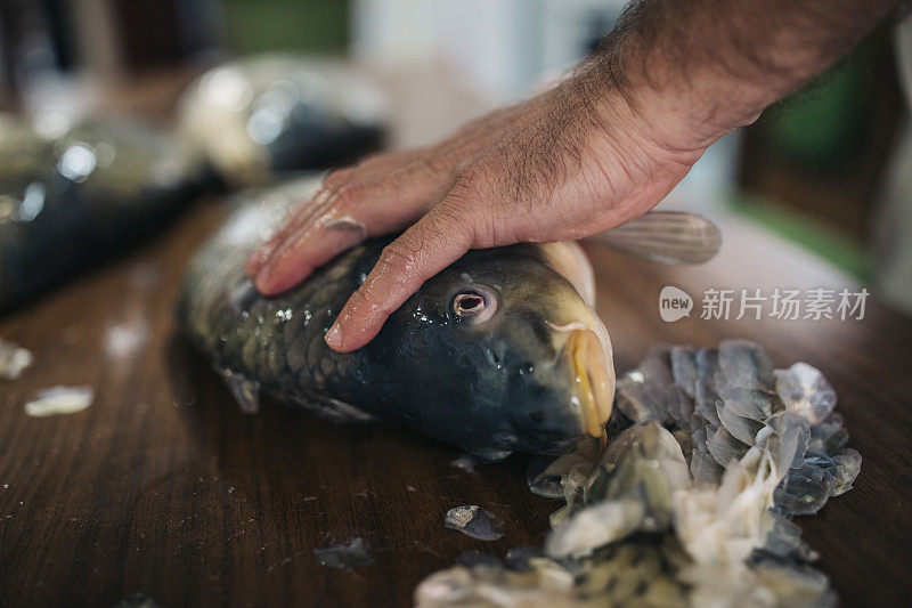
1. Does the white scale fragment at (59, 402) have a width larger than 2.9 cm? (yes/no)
no
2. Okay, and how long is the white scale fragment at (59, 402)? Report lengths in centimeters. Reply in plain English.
Looks like 3.2 cm.
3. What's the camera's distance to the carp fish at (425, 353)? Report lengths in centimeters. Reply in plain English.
35.2 cm.
